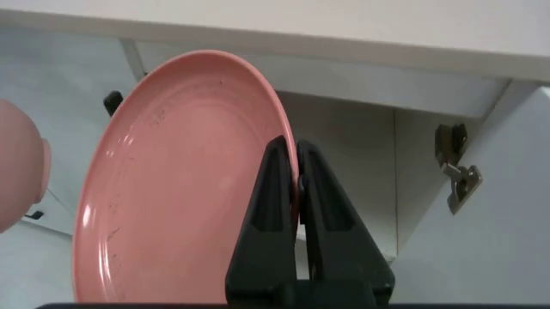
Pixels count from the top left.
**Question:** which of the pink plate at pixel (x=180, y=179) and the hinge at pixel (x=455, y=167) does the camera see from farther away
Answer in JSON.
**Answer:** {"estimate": "hinge"}

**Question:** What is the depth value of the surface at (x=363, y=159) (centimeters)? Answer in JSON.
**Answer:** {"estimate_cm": 57.0}

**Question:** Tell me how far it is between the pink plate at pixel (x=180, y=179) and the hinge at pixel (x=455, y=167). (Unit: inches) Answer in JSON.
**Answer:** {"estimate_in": 11.0}

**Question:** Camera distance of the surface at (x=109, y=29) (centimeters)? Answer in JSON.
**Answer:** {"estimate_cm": 28.8}

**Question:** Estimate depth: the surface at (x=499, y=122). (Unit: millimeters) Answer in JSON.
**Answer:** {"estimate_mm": 242}

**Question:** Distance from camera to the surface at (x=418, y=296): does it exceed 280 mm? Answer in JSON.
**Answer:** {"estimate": true}

